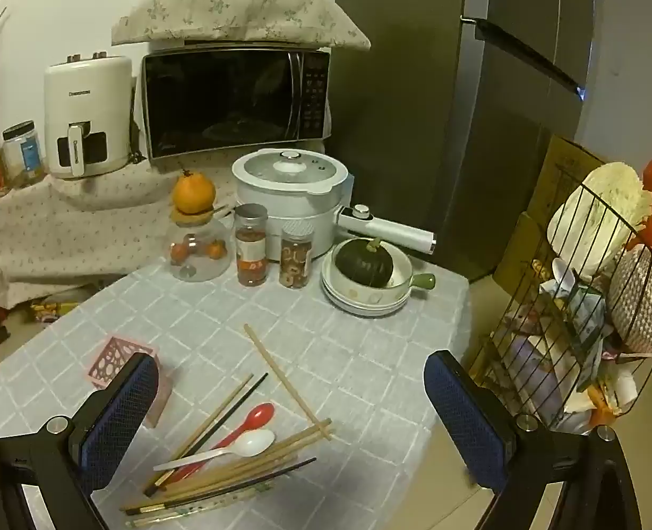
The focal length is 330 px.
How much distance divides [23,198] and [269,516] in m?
0.836

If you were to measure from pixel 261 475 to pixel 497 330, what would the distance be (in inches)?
19.94

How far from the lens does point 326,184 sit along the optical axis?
588 mm

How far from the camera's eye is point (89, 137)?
0.559 metres

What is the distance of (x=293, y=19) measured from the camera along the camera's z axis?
58.4 centimetres

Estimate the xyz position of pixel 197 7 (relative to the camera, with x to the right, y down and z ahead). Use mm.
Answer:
(-244, -523, 471)

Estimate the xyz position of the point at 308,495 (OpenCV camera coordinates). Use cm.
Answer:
(-1.4, 27.5, 32.1)

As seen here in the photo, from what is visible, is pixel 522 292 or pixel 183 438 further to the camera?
pixel 522 292

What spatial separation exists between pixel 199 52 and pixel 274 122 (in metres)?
0.254

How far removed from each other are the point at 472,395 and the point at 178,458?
38.8 centimetres

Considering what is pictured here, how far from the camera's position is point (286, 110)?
0.729m

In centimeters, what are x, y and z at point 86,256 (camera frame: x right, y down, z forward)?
(-60.5, -2.1, 67.2)

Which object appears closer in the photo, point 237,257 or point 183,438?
point 183,438

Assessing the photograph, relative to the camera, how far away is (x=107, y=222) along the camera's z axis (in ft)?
2.242

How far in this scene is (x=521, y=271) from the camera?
3.416 ft

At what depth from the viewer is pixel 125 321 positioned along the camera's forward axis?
19.12 inches

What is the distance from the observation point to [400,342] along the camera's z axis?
1.773ft

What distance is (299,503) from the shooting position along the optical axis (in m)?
0.312

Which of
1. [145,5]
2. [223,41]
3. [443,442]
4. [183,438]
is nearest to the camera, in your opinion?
[183,438]

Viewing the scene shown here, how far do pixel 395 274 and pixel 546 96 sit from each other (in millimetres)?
790

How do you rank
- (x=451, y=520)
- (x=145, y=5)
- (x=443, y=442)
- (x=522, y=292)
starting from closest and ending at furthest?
(x=145, y=5) < (x=451, y=520) < (x=443, y=442) < (x=522, y=292)

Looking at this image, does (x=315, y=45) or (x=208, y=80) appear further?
(x=315, y=45)

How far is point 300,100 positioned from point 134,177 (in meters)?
0.448
